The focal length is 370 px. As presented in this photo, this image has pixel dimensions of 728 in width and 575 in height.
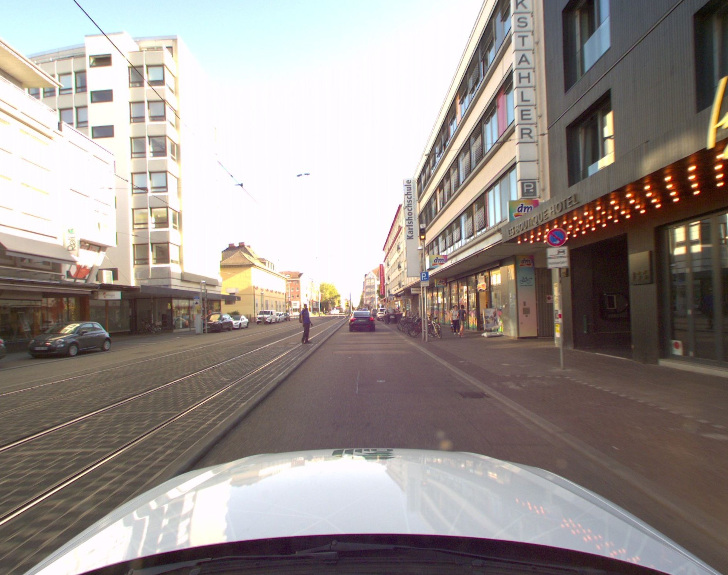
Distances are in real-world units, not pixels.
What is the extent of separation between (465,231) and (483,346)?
996 cm

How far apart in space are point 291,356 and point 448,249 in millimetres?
17548

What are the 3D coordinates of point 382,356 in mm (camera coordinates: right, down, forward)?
(601, 2254, 12256)

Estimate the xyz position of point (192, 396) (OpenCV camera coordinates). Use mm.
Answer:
(-3164, 1975, 6728)

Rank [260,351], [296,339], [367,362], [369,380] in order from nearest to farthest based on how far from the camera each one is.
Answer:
[369,380] < [367,362] < [260,351] < [296,339]

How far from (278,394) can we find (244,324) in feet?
115

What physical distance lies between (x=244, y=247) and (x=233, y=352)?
63638 millimetres

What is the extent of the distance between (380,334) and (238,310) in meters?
39.8

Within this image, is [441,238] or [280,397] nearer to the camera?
[280,397]

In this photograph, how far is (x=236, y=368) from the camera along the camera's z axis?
10045mm

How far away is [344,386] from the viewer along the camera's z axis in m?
7.47

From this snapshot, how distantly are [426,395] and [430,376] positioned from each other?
185 centimetres

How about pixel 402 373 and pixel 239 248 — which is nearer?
pixel 402 373

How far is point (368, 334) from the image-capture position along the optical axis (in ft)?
76.0

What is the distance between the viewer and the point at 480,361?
10411 mm

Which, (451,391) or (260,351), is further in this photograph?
(260,351)

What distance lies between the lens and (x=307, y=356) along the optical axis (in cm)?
1185

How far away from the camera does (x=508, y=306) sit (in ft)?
52.7

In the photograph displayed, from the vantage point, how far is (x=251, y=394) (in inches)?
256

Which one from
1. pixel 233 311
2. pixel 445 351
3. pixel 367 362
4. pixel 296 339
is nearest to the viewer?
pixel 367 362

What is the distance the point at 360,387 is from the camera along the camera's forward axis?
292 inches

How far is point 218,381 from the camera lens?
7915mm

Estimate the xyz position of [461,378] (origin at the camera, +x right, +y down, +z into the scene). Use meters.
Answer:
(2.18, 2.02, 8.30)
